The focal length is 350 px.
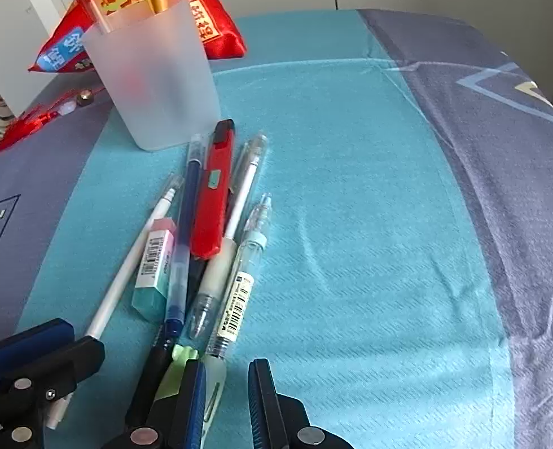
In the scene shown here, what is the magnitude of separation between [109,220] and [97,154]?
0.079 meters

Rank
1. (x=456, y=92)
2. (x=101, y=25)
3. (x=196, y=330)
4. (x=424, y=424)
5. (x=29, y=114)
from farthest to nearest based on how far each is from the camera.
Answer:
(x=29, y=114), (x=456, y=92), (x=101, y=25), (x=196, y=330), (x=424, y=424)

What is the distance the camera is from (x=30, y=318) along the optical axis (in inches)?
6.05

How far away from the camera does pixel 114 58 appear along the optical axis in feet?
0.553

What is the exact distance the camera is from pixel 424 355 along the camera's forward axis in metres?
0.124

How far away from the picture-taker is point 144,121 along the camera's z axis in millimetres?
210

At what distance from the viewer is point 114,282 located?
15.8 centimetres

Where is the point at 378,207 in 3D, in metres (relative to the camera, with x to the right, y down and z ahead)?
(0.053, -0.010, 0.175)

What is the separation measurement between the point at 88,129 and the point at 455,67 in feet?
1.083

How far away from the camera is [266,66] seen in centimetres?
28.3

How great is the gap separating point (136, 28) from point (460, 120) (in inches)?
8.34

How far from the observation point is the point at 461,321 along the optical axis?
0.428ft

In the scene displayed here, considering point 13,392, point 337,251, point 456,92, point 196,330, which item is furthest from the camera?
point 456,92

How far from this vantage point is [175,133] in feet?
0.722

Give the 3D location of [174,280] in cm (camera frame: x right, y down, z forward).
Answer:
(-4.3, 2.4, 14.2)

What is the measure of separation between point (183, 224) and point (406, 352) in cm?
11.7

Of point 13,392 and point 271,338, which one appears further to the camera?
point 271,338

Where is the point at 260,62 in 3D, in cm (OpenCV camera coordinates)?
(-1.0, -14.8, 29.2)

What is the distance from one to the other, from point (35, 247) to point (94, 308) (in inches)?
3.12

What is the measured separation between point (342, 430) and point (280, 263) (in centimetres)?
7.9

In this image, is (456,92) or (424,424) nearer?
(424,424)

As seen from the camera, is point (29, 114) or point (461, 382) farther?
point (29, 114)

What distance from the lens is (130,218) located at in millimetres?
192
